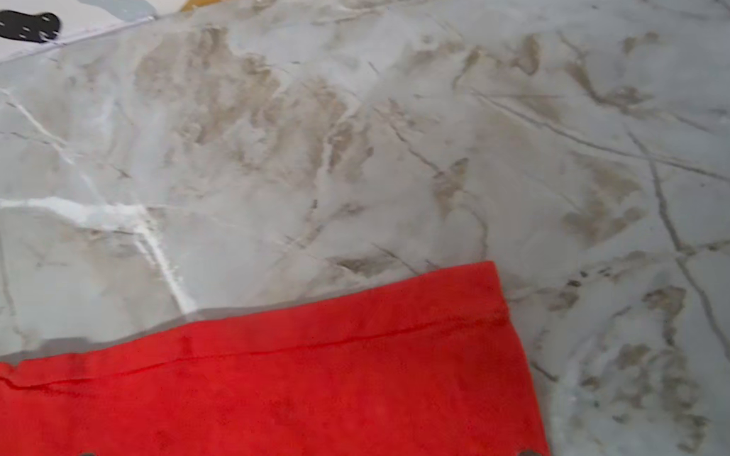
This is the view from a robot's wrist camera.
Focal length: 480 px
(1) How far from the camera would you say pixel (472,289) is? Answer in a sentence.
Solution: Pixel (472,289) lies at roughly 17.0cm from the camera.
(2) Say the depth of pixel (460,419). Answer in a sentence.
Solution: The picture puts pixel (460,419) at a depth of 16.0cm.
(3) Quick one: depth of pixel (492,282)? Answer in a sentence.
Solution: From where the picture was taken, pixel (492,282) is about 17.0cm away.
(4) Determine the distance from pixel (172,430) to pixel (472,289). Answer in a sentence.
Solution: The straight-line distance between pixel (172,430) and pixel (472,289) is 12.0cm.
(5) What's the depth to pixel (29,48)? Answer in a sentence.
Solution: From the lens, pixel (29,48) is about 29.1cm away.
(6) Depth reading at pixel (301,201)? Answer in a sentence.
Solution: The estimated depth of pixel (301,201) from the camera is 19.6cm.
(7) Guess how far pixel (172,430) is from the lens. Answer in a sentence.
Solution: Pixel (172,430) appears at a camera distance of 17.5cm.
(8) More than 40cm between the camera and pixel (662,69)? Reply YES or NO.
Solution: NO
